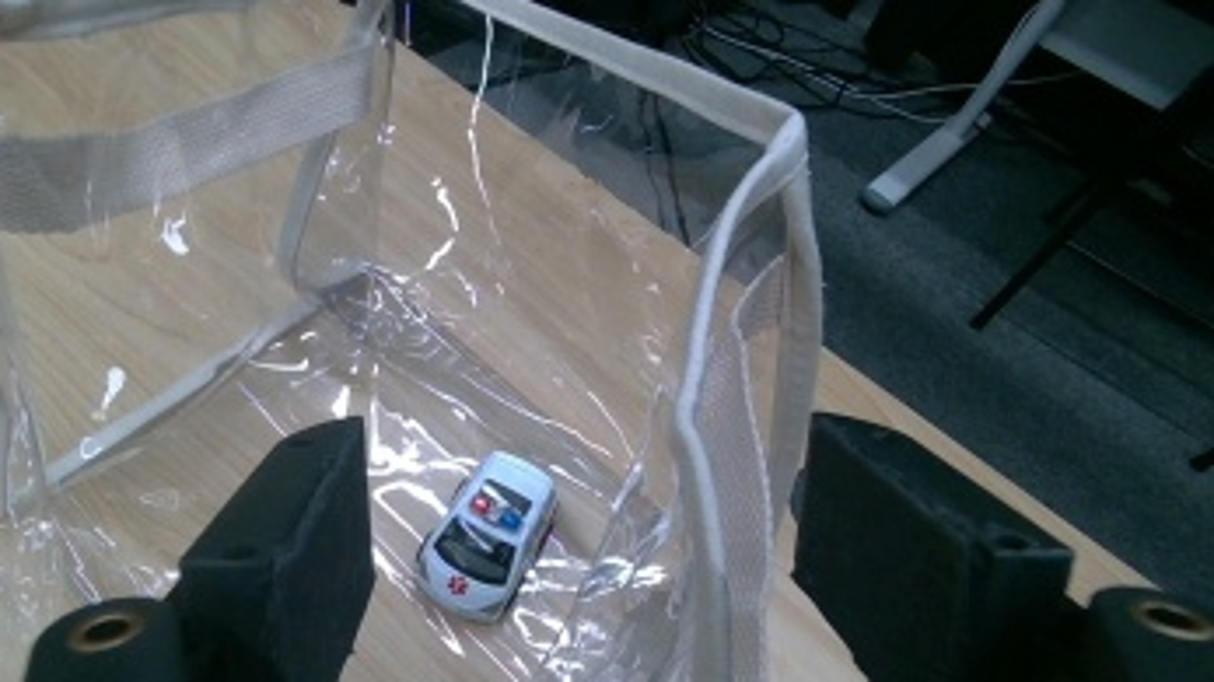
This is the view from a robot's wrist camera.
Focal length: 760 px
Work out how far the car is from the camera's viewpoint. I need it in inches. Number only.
11.2
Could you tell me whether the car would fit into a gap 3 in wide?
Yes.
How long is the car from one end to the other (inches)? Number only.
2.6
